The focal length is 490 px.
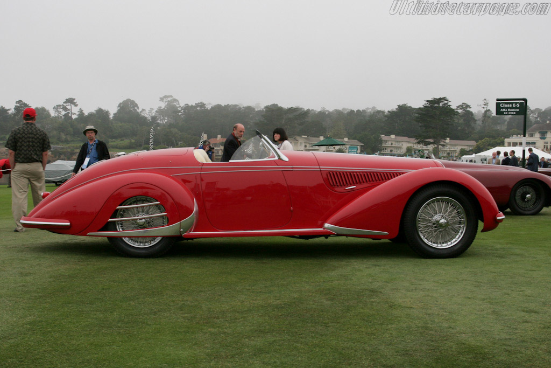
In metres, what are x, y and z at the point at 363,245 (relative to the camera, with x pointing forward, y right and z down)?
(6.41, 1.14, 0.80)

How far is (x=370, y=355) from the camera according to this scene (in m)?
2.67

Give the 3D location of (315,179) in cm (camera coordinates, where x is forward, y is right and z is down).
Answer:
(542, 44, -5)

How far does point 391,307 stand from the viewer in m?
3.52

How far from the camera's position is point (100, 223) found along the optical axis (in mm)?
5336

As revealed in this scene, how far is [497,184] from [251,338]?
862cm

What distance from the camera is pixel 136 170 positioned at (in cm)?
548

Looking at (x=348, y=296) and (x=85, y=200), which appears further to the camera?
(x=85, y=200)

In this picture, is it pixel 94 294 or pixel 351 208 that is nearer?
pixel 94 294

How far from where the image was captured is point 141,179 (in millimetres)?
5336

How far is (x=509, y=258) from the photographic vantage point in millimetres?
5348

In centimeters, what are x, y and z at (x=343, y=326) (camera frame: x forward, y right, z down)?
(313, 43, 90)

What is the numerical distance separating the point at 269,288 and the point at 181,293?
0.71 meters

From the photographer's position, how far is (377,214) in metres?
5.33

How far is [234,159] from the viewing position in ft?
18.4

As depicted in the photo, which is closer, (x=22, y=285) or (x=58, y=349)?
(x=58, y=349)

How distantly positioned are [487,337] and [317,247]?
134 inches

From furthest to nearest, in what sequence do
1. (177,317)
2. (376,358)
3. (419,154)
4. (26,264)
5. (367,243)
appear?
(419,154) > (367,243) > (26,264) > (177,317) > (376,358)

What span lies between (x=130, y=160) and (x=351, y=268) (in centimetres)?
271

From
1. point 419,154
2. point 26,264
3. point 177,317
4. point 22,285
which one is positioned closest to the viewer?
point 177,317

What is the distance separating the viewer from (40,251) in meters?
5.75

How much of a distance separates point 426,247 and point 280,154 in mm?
1889

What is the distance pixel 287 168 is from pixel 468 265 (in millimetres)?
2123
